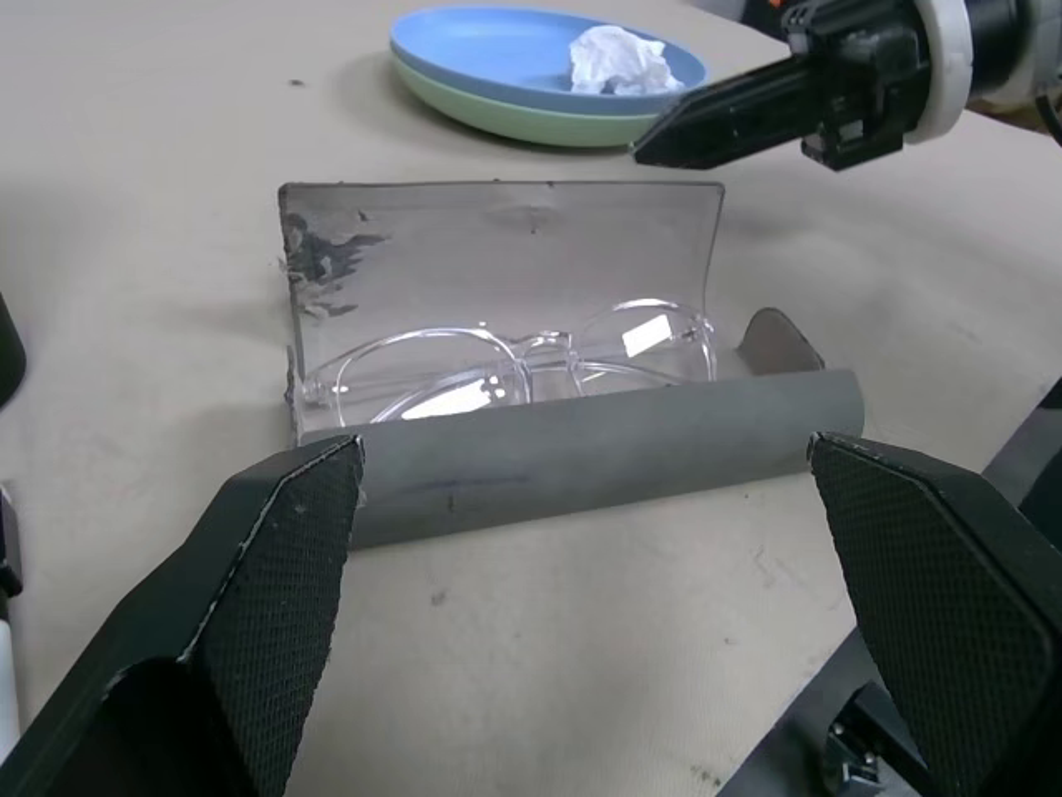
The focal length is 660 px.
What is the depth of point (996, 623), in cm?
6.1
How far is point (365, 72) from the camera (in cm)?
39.7
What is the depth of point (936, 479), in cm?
7.3
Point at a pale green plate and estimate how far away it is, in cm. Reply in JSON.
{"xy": [506, 120], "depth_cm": 33.1}
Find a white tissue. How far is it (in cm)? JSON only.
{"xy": [618, 62], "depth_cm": 37.0}
